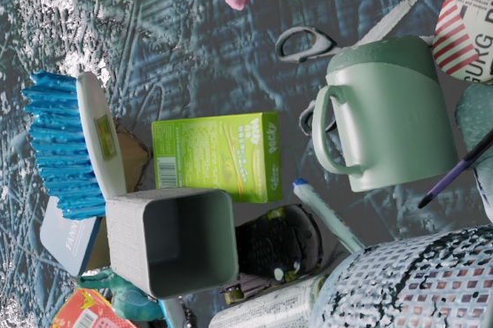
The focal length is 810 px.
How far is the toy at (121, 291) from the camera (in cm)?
89.3
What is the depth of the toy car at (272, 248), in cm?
75.6
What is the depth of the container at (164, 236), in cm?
76.9
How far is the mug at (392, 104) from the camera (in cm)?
61.8
